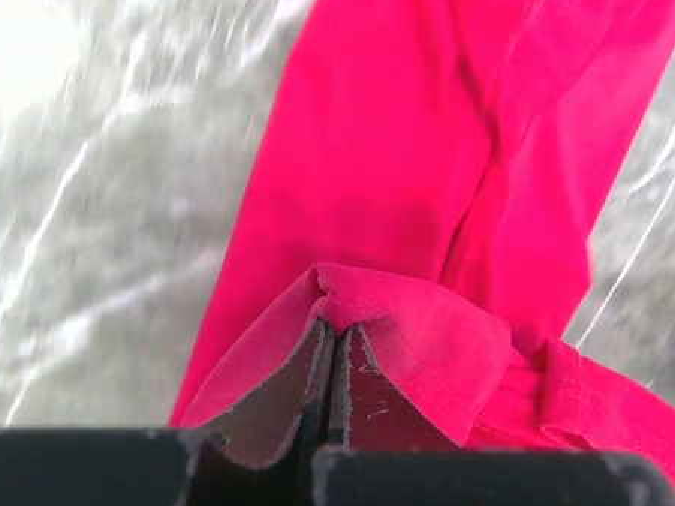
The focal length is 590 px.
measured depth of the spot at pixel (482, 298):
29.9 cm
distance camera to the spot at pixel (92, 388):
25.1 cm
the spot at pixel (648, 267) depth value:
37.1 cm
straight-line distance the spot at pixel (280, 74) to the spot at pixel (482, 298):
14.8 cm
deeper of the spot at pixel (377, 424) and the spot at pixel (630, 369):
The spot at pixel (630, 369)
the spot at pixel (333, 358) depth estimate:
11.6 cm
